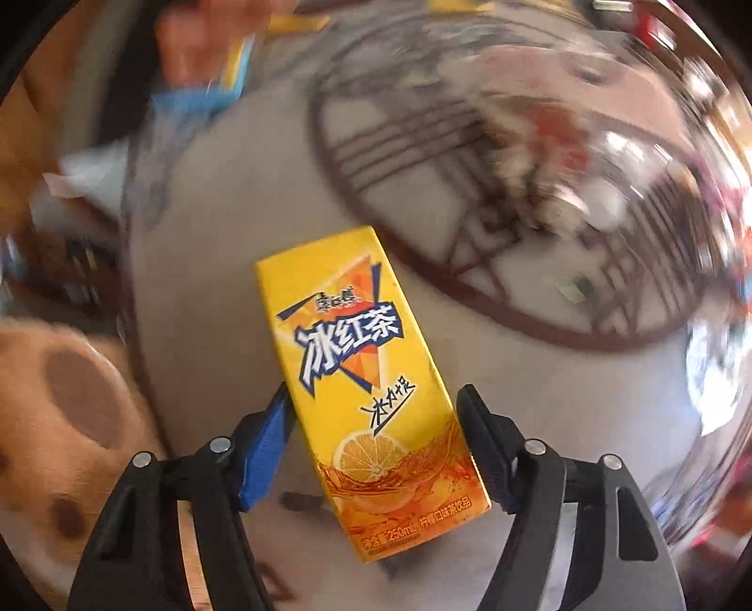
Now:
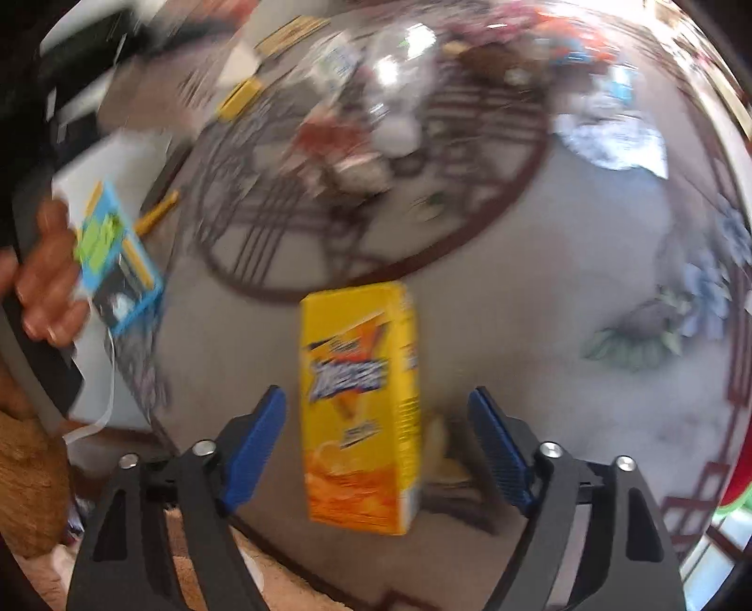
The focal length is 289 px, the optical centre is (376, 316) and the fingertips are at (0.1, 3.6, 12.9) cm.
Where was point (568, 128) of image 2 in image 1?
[699, 336]
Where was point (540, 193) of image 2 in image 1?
[644, 363]
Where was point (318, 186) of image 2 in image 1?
[518, 178]
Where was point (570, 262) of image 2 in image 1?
[619, 437]
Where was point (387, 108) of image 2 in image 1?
[618, 172]
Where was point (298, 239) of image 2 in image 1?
[436, 184]
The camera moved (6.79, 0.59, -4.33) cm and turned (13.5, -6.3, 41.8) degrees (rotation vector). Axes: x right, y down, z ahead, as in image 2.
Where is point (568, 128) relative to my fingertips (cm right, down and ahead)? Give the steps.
Same point in image 1: (699, 336)
Lens distortion: too large to triangulate
Estimated depth ~ 13.8 cm
Right of the camera ~ 13.7 cm
Down from the camera ~ -13.4 cm
From the fingertips = (right, down, depth) - fingertips = (13.7, -13.4, 13.8) - (0.1, 3.6, 12.9) = (13.6, -17.0, 0.9) cm
Between the fingers? no
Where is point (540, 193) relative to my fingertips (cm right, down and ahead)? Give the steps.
Same point in image 1: (644, 363)
Lens distortion: too large to triangulate
Estimated depth ~ 15.4 cm
Right of the camera ~ 10.7 cm
Down from the camera ~ -8.0 cm
From the fingertips = (right, down, depth) - fingertips = (10.7, -8.0, 15.4) - (0.1, 3.6, 12.9) = (10.6, -11.6, 2.5) cm
Between the fingers? no
